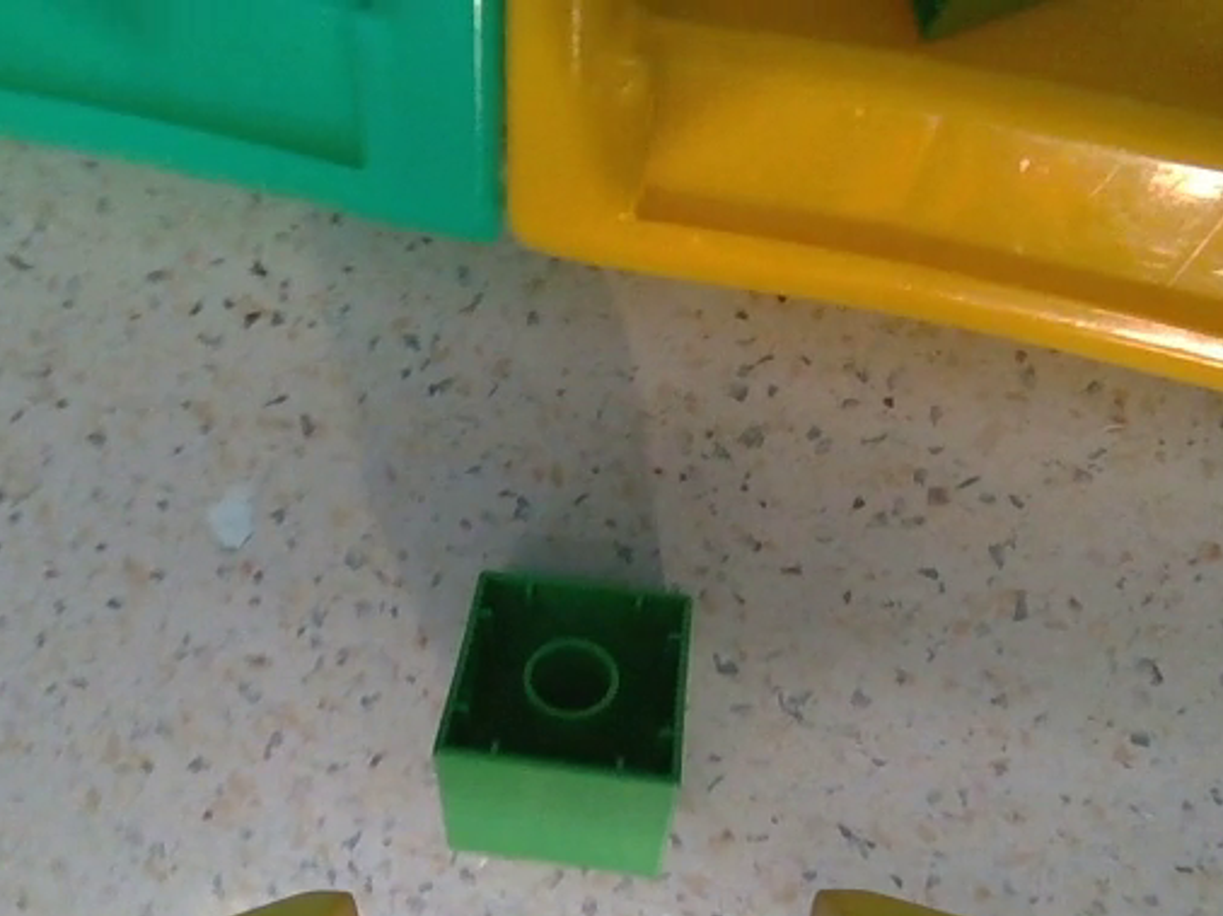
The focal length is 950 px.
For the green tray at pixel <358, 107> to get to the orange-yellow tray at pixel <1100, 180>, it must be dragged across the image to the right.
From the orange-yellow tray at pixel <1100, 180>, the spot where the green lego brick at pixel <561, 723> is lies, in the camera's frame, 5.5 cm to the left, 6.0 cm down and 3.1 cm forward.
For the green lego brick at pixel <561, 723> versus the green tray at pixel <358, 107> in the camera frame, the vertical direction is down.
